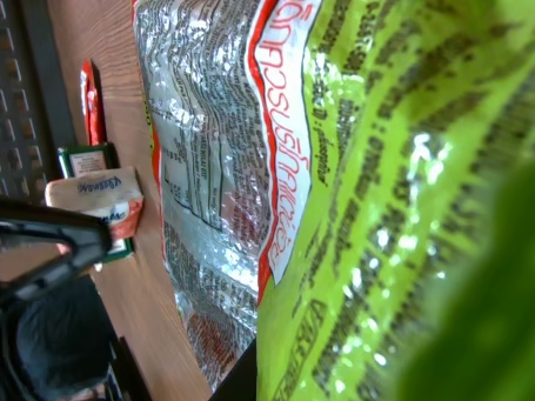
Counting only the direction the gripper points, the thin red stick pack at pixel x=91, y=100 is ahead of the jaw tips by 9.4 in.
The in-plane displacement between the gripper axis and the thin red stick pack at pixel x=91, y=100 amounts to 6.8 in to the left and 1.0 in up.
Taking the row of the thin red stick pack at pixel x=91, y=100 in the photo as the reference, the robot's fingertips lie below it.
